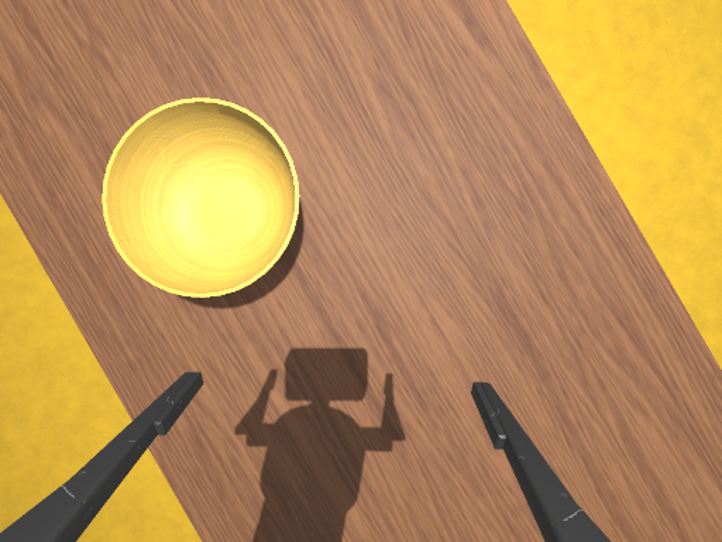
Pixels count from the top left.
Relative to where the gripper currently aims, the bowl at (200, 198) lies fifteen centimetres left and four centimetres up.
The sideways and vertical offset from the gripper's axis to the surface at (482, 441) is twelve centimetres right and eighteen centimetres down.
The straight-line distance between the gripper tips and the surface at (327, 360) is eighteen centimetres.
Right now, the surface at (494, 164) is twenty-five centimetres from the gripper tips.
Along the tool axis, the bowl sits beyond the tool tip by nineteen centimetres.
